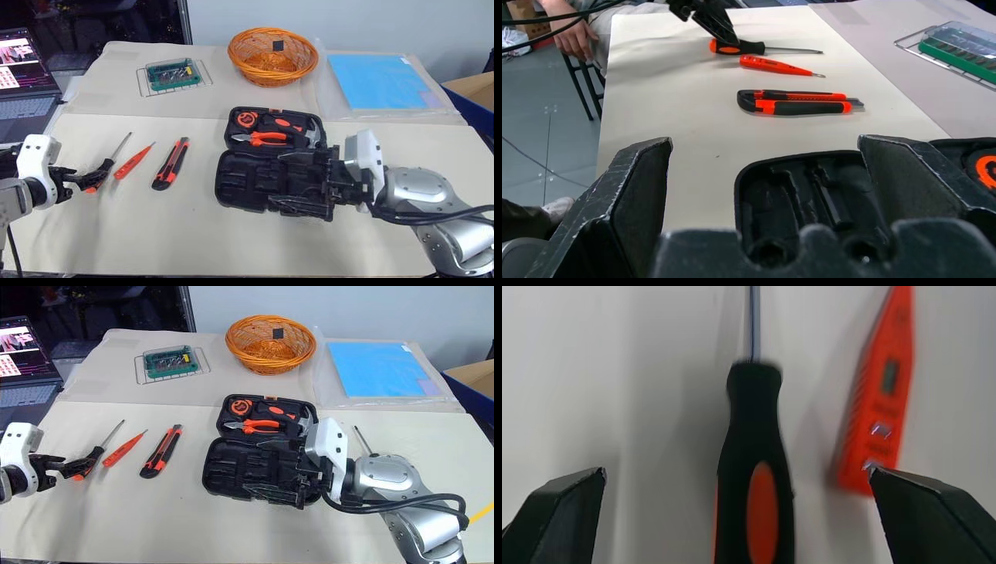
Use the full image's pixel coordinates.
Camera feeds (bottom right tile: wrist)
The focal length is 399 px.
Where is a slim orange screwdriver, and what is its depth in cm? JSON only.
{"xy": [884, 405], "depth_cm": 13.0}
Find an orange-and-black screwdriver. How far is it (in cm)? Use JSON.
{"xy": [753, 509], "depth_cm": 11.0}
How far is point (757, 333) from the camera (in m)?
0.140
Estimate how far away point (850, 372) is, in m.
0.140
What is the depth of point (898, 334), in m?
0.141
